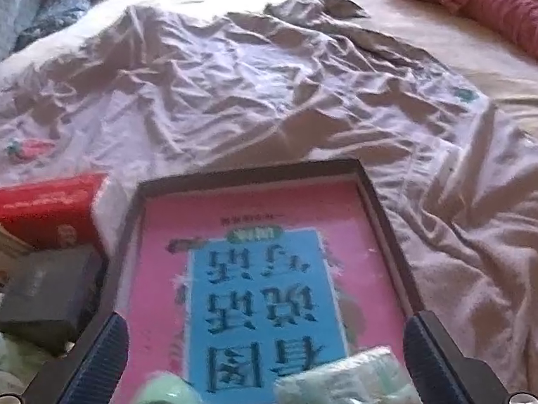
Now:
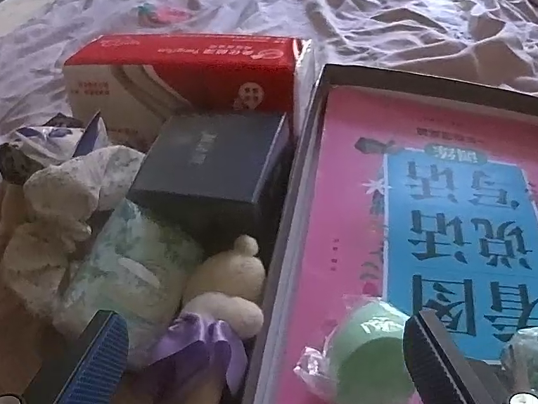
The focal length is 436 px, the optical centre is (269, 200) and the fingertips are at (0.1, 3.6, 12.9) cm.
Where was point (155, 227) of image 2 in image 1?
[14, 346]
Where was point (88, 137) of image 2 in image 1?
out of view
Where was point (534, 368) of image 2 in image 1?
out of view
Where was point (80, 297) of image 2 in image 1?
out of view
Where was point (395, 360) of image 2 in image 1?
out of view
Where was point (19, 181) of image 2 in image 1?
out of view
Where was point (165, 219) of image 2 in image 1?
[20, 339]
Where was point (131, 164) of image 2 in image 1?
out of view
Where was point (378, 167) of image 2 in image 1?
[184, 263]
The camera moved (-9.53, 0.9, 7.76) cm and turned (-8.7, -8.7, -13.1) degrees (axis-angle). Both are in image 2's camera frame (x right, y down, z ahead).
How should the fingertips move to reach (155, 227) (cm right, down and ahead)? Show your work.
Match in image 1: (14, 346)
Lens distortion: too large to triangulate
Estimated depth ≈ 21.8 cm
Right of the camera ≈ -5.9 cm
Down from the camera ≈ 1.4 cm
Offset = (right, down, depth) - fingertips = (-5.9, 1.4, 21.8) - (0.1, 3.6, 12.9) = (-6.0, -2.2, 8.9) cm
Is that point where the fingertips would close? no
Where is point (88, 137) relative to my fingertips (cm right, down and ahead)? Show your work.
Match in image 1: out of view, so can't triangulate
Estimated depth ≈ 21.2 cm
Right of the camera ≈ -9.4 cm
Down from the camera ≈ -3.3 cm
Offset = (right, down, depth) - fingertips = (-9.4, -3.3, 21.2) - (0.1, 3.6, 12.9) = (-9.5, -6.9, 8.3) cm
Is that point where the fingertips would close? no
